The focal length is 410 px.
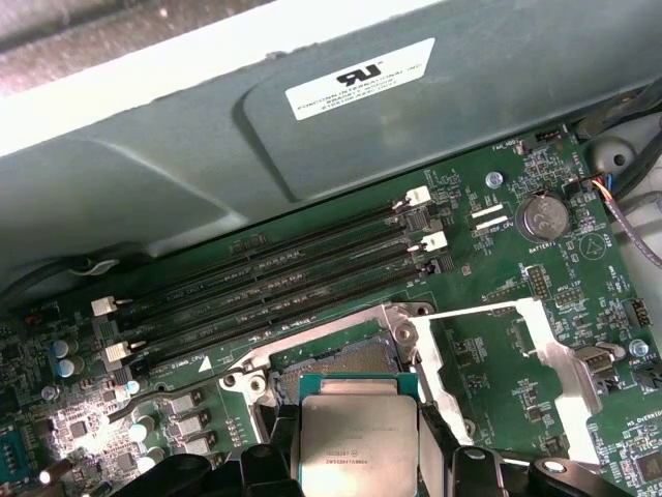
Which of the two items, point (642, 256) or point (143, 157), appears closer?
point (143, 157)

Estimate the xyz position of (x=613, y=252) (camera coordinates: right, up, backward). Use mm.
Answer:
(132, 1, -189)

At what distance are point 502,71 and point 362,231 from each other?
95 mm

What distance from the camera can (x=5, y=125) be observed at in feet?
0.140

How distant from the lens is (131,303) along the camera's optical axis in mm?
187

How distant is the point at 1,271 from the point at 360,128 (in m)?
0.130

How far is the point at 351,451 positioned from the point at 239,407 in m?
0.066

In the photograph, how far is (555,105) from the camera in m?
0.169

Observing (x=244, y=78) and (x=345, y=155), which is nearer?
(x=244, y=78)

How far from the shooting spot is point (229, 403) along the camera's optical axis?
188 mm

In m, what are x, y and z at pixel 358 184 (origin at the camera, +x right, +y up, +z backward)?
(0.012, 0.031, -0.186)

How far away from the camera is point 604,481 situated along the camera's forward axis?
0.092 meters

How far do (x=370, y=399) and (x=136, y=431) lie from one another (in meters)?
0.110

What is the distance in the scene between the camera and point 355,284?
0.187 metres

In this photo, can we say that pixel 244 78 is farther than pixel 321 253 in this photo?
No

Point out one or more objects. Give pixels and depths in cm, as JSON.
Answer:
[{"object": "green motherboard", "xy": [564, 274], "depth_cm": 18.8}, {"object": "cpu cover", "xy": [564, 363], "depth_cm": 13.1}]

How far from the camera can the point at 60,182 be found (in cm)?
9.0

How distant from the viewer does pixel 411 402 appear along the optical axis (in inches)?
5.81
